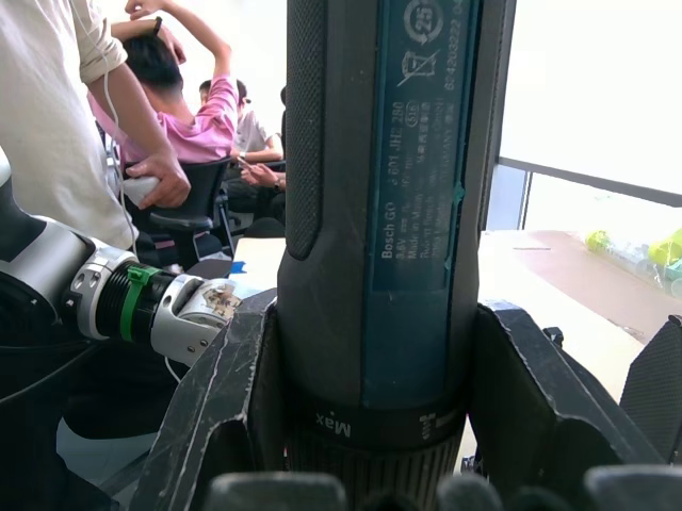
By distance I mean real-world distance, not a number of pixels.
The vector from point <443, 338> to point <575, 388> has a length of 20 millimeters.
From the viewpoint of this photo, point <443, 338> is 70 millimeters away.
The camera sees point <425, 63> at a depth of 58 millimeters.
For point <422, 275> versus point <103, 155>, closer to the camera is point <422, 275>.
Weighing point <107, 76> against point <575, 388> for camera distance, the nearer is point <575, 388>.
Relative to the camera, point <453, 148> sits at a depth of 61 millimeters.
